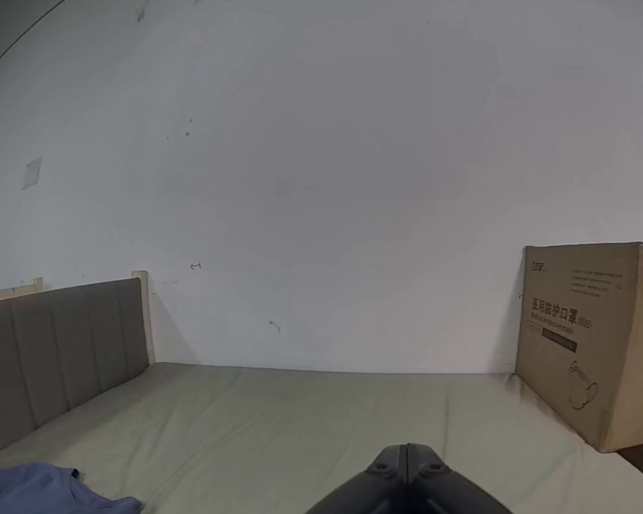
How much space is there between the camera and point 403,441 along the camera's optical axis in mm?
604

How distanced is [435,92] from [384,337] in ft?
3.084

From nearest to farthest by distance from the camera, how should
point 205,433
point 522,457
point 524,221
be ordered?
point 522,457
point 205,433
point 524,221

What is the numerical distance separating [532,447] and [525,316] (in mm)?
580

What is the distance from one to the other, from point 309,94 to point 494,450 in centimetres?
129.5

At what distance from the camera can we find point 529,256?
0.981m

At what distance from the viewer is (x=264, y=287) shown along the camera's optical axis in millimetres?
1178

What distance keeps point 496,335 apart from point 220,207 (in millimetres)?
1148

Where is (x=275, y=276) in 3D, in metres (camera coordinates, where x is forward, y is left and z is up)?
(1.171, 0.167, -0.069)

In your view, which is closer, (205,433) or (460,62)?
(205,433)

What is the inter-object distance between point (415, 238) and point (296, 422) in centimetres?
71.4

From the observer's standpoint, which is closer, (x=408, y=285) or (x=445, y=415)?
(x=445, y=415)

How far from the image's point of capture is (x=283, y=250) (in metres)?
1.167

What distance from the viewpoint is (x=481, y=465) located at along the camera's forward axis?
474mm

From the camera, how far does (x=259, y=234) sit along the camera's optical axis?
118.5 cm

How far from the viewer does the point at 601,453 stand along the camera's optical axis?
1.337ft

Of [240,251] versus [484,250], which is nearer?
[484,250]

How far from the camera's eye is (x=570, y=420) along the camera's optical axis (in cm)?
57.0

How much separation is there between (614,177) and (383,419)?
1294 millimetres

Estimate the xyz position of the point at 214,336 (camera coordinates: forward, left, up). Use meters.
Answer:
(1.217, 0.436, -0.294)

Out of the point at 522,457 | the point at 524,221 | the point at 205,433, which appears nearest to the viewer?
the point at 522,457

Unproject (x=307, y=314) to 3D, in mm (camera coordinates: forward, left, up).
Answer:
(1146, 51, -202)

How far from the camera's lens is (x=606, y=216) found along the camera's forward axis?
914mm
